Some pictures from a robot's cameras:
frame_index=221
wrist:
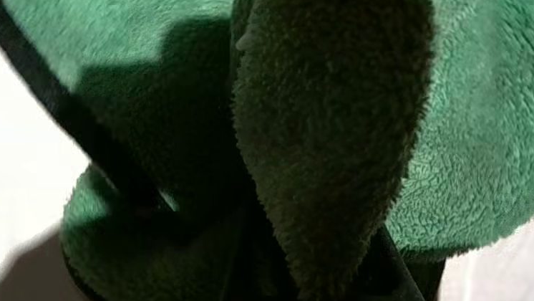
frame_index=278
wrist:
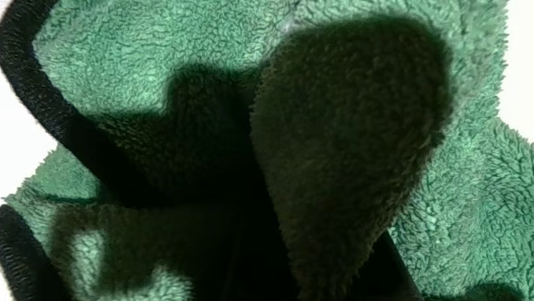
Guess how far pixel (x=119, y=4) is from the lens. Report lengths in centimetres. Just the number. 12.7
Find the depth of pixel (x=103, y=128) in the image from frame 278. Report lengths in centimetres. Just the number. 12.6
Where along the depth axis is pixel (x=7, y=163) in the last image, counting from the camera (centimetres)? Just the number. 13.8
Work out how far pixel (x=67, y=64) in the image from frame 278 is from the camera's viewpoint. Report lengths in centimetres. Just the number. 13.0
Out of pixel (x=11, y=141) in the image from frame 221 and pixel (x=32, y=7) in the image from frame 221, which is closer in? pixel (x=32, y=7) in the image from frame 221
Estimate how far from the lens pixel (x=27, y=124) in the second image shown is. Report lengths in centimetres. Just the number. 13.8
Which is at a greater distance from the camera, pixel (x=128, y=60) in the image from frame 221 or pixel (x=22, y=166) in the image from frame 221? pixel (x=22, y=166) in the image from frame 221
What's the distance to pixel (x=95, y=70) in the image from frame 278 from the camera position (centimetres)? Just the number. 12.6
